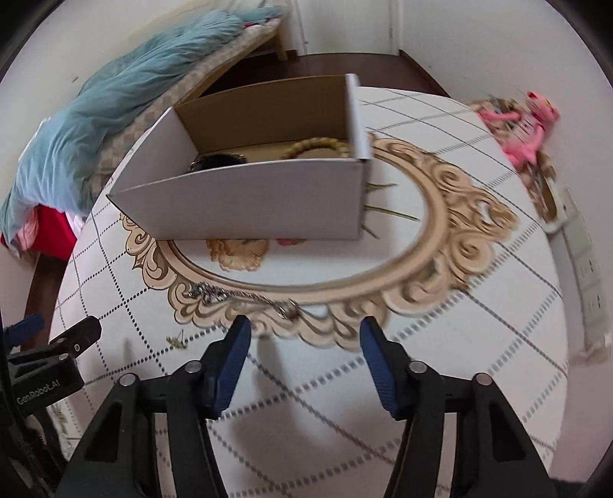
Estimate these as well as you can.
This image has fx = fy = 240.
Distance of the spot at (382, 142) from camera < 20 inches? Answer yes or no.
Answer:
Yes.
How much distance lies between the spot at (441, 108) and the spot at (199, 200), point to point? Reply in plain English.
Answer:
About 12.5 inches, straight-line.
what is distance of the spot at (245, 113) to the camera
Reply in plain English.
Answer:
About 7.5 inches.
